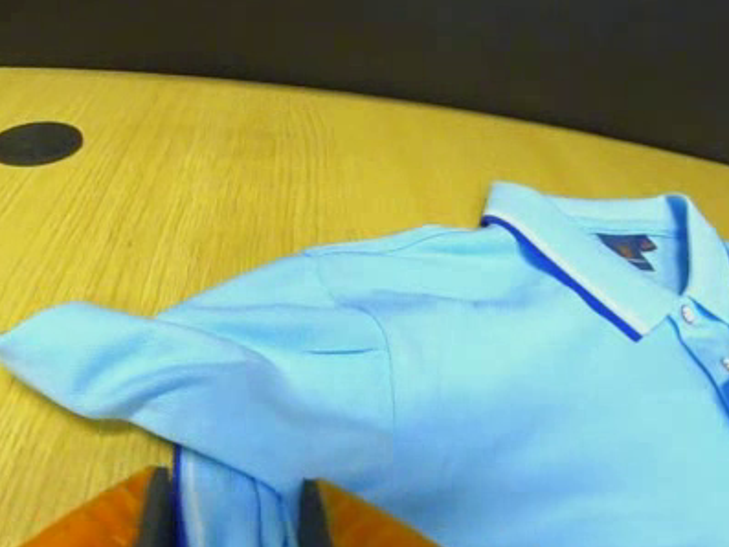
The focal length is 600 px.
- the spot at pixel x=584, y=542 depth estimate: 0.147 m
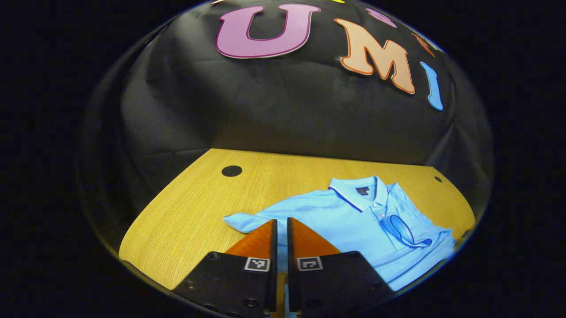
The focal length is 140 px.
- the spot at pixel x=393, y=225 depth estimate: 0.181 m
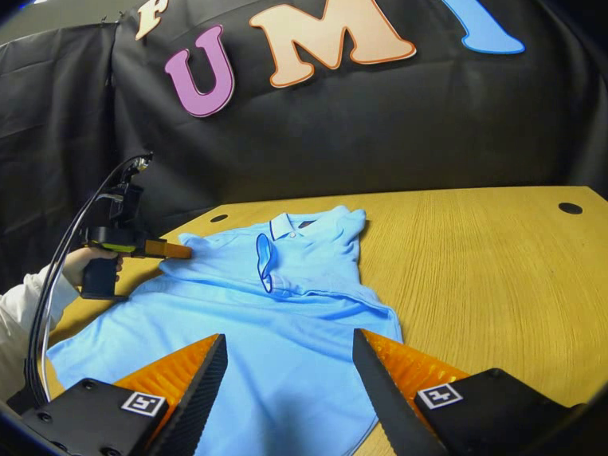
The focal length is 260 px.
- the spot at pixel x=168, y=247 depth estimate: 0.385 m
